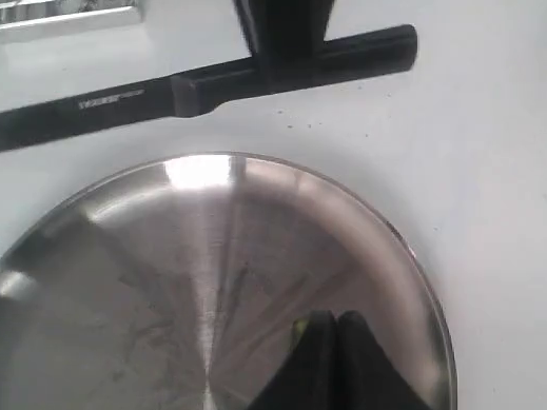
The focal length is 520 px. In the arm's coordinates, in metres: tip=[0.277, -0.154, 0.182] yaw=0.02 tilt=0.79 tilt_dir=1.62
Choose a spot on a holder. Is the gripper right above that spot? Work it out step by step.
Holder: at (58, 2)
Spot straight below the gripper: (342, 403)
Offset right in the image ~ -0.201 m
Offset up in the image ~ 0.269 m
Image right, in the arm's axes = (cos(yaw), sin(yaw)) = (cos(0.02), sin(0.02)) = (1.000, 0.020)
Image up, in the arm's axes = (-sin(yaw), cos(yaw)) = (-0.020, 1.000)
Move = offset right * image right + offset up * image up = -0.201 * (1.000, 0.020) + 0.269 * (-0.020, 1.000) = (-0.206, 0.265) m
Goal = tip + move = (0.277, -0.154) + (-0.206, 0.265) = (0.071, 0.111) m
Distance to move = sqrt((-0.206)**2 + 0.265**2) = 0.336 m
Lined up (within 0.02 m)? 0.336 >= 0.02, so no
